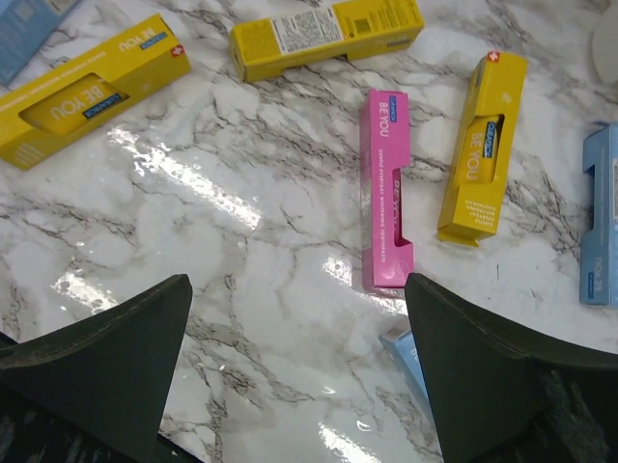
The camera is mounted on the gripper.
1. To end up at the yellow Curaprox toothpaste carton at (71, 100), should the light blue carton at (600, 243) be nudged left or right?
left
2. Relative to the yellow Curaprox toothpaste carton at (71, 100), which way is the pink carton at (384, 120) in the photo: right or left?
right
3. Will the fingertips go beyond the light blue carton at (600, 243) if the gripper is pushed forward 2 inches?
no
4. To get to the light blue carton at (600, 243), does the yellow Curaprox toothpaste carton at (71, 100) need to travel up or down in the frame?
down
